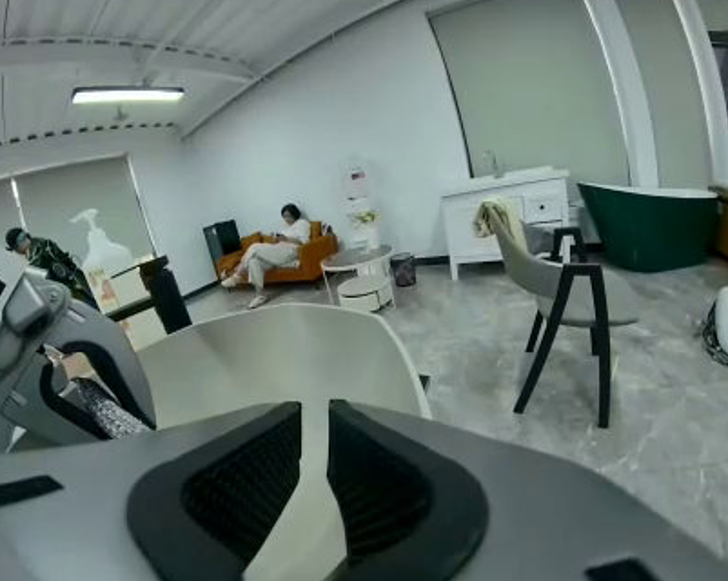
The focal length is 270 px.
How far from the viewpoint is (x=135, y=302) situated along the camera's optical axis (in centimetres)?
36.1

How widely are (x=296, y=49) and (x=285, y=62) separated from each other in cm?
37.3

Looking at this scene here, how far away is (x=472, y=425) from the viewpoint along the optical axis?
104.7cm

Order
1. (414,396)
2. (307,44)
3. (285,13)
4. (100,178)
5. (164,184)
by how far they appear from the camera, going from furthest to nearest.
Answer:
(164,184) > (100,178) > (307,44) > (285,13) > (414,396)

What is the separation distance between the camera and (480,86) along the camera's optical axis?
216.0 cm

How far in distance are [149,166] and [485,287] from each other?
476.0cm

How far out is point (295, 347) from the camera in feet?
0.921

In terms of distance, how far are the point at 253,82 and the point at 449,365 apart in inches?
143.89

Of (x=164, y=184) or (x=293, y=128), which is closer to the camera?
(x=293, y=128)

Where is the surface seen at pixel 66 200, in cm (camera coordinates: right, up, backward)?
(-395.4, 116.5, -225.3)

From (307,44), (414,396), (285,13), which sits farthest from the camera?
(307,44)

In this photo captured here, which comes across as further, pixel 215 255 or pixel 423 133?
pixel 215 255

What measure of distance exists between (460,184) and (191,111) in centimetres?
399.9

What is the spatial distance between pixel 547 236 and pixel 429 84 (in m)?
2.098

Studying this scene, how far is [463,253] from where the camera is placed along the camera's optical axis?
232.3cm

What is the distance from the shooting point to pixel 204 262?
4.136m

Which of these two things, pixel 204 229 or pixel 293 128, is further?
pixel 204 229

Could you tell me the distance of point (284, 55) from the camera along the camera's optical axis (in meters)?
2.367

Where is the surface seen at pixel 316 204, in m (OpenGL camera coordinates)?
(-0.563, 1.063, -3.234)

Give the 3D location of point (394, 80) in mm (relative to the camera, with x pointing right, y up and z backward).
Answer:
(389, 2086, -2352)

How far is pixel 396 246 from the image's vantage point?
3.060 metres

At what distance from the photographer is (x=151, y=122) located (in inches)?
115.93

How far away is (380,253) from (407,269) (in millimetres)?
515
